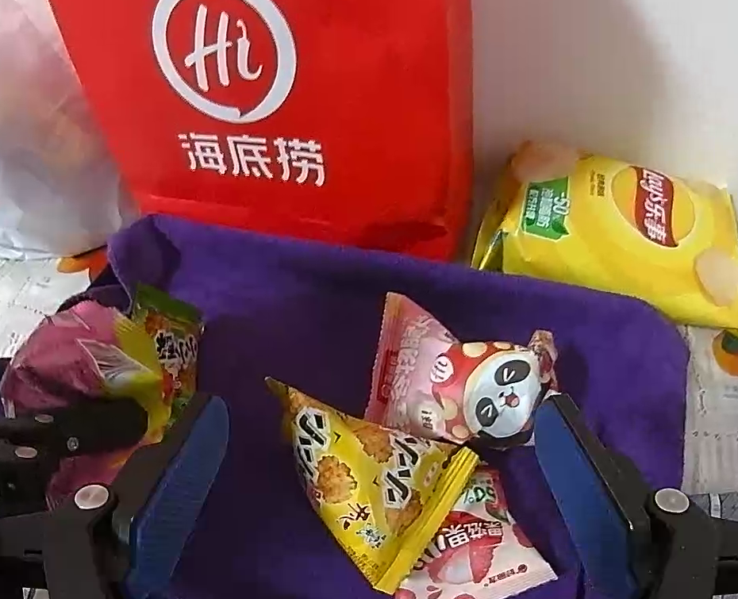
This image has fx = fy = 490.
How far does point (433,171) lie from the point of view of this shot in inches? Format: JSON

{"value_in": 8.8}

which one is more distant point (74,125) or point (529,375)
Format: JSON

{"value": "point (74,125)"}

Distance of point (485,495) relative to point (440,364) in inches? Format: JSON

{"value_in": 2.4}

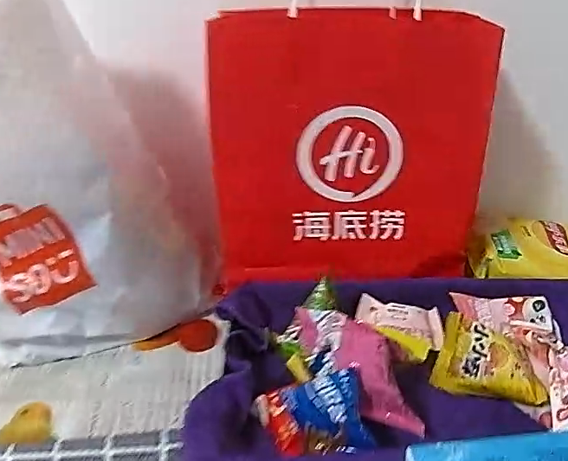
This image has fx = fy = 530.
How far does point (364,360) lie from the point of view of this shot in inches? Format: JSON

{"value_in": 13.2}

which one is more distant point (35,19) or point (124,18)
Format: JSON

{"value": "point (124,18)"}

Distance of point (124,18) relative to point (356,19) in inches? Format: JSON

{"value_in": 9.0}

